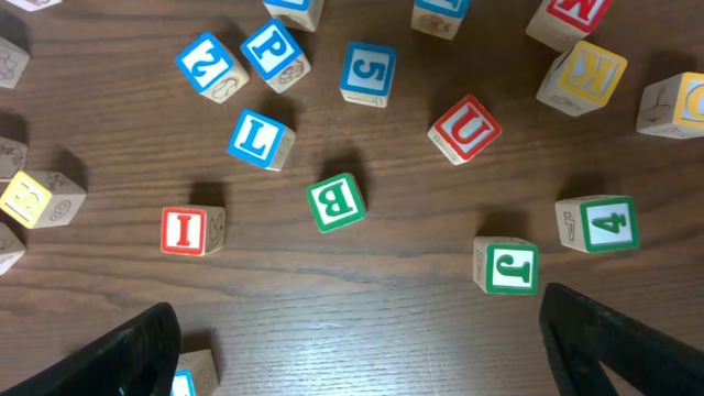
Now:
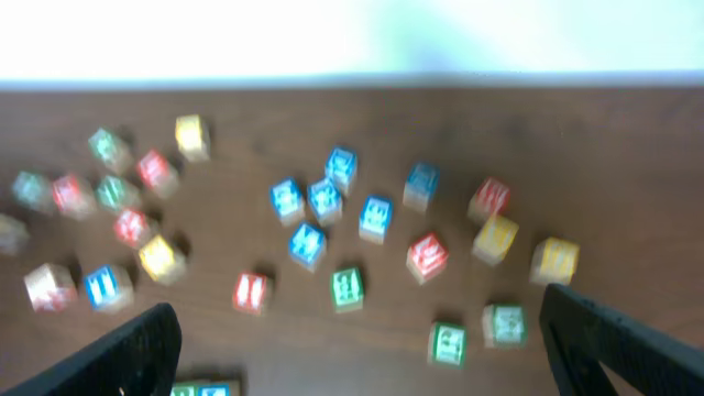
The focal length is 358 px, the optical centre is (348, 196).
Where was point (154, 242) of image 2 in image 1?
[16, 184]
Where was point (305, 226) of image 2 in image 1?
[253, 115]
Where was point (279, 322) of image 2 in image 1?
[247, 265]
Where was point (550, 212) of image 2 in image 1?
[676, 19]
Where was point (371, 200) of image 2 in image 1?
[356, 53]
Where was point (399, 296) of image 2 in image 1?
[422, 201]
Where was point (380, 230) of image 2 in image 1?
[378, 101]
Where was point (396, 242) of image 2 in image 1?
[408, 115]
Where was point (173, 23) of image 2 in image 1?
out of view
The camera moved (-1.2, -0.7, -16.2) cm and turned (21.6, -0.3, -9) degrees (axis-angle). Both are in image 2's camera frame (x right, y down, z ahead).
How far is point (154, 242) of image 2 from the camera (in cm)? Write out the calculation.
In image 1: (16, 184)
Lens distortion: small
Without the rotation = (16, 184) rotated by (-21.6, 0.3, 9) degrees = (4, 268)
Parallax in x = 4 - 154 = -150 px
Pixels from centre = 4 - 348 = -344 px
Depth = (focal length × move right - pixels from centre × move ahead) / parallax = (358 × (-1.2) - (-344) × (-16.2)) / (-150) = (-429.6 - 5572.8) / (-150) = -6002.4 / (-150) = 40.0 cm
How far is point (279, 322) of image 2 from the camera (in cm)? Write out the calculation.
In image 1: (247, 265)
Lens distortion: small
Without the rotation = (247, 265) rotated by (-21.6, 0.3, 9) degrees = (211, 402)
Parallax in y = 402 - 322 = 80 px
Pixels from centre = 402 - 196 = 206 px
Depth = (focal length × move down - pixels from centre × move ahead) / parallax = (358 × (-0.7) - 206 × (-16.2)) / 80 = (-250.6 - (-3337.2)) / 80 = 3086.6 / 80 = 38.6 cm
